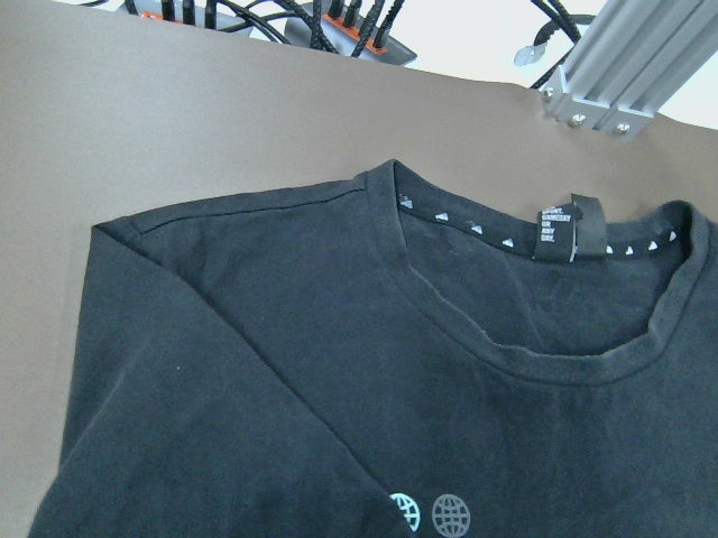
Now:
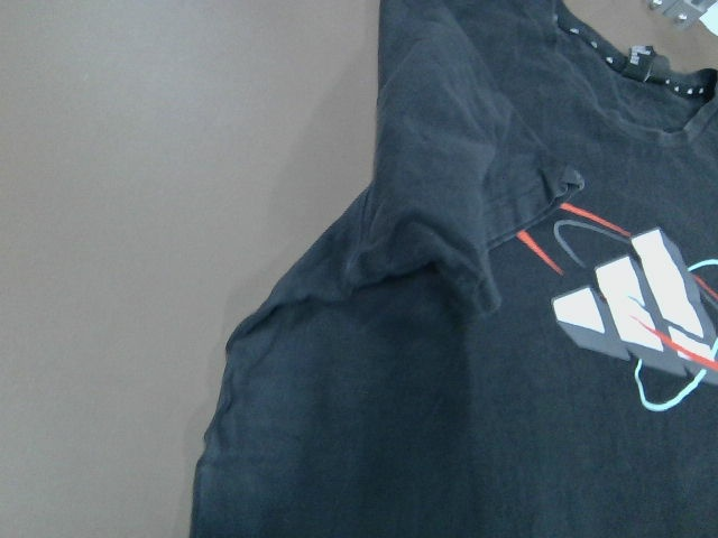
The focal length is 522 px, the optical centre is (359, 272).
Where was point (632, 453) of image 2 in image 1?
out of view
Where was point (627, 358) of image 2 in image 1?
out of view
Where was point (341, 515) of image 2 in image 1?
out of view
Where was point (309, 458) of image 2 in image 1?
out of view
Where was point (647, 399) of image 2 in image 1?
out of view
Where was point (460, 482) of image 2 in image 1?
out of view
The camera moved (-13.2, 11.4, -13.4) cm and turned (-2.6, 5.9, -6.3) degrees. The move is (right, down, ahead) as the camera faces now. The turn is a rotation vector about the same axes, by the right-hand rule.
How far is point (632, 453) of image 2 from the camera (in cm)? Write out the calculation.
In image 1: out of view, so can't triangulate
Depth by eye ≈ 29.2 cm
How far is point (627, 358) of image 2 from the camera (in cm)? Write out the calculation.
In image 1: out of view, so can't triangulate
Depth by eye ≈ 31.0 cm
